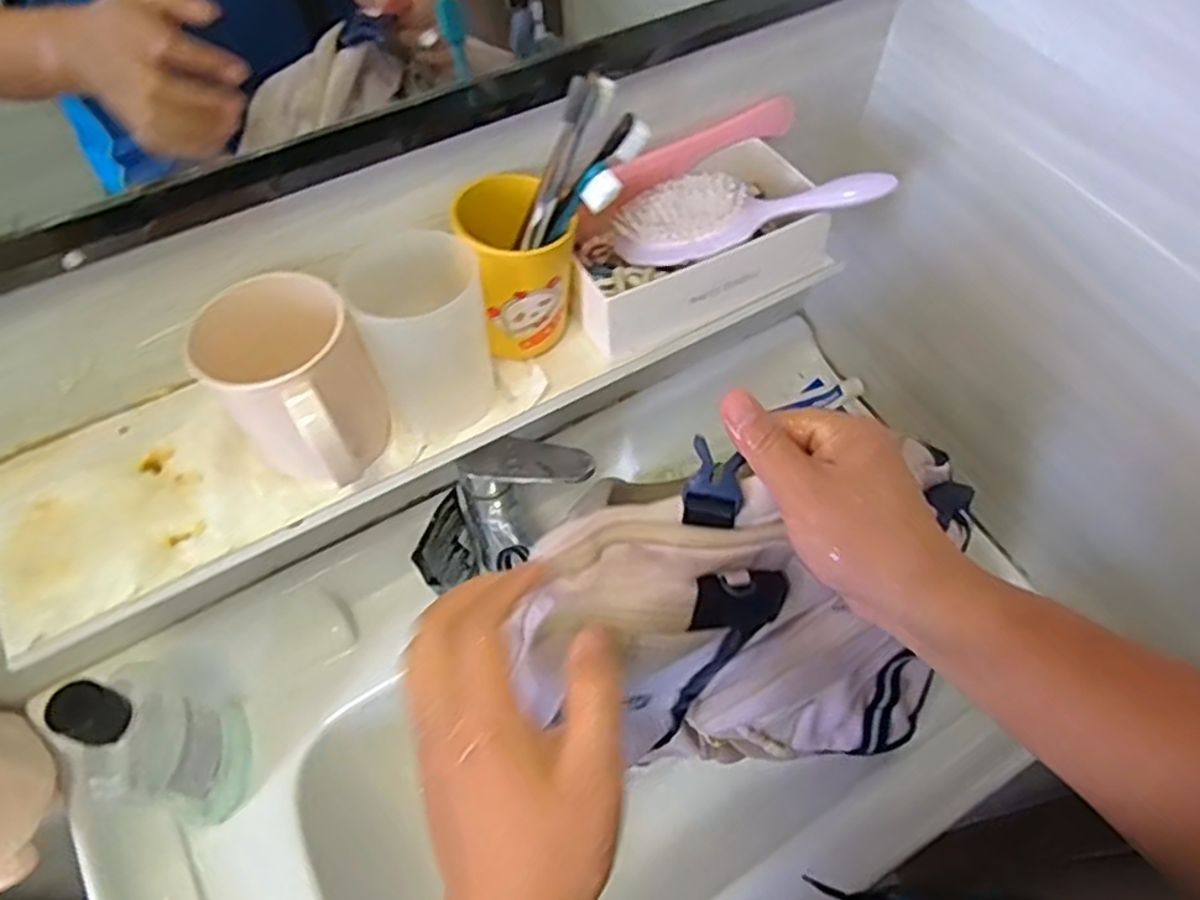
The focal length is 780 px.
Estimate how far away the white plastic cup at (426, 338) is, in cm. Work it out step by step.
Edges: (387, 239), (469, 427)
True size across the view ≈ 12.9 cm
Apparent size = √((469 - 387)² + (427 - 239)²) = 205 px
Distance = focal length · true size / apparent size = 780 · 12.9 / 205 = 49.1 cm
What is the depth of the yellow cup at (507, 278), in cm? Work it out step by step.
Edges: (495, 174), (549, 351)
True size across the view ≈ 12.1 cm
Apparent size = √((549 - 495)² + (351 - 174)²) = 185 px
Distance = focal length · true size / apparent size = 780 · 12.1 / 185 = 51.0 cm
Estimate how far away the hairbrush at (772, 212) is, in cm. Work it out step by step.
Edges: (625, 263), (890, 176)
True size across the view ≈ 19.0 cm
Apparent size = √((890 - 625)² + (263 - 176)²) = 279 px
Distance = focal length · true size / apparent size = 780 · 19.0 / 279 = 53.1 cm
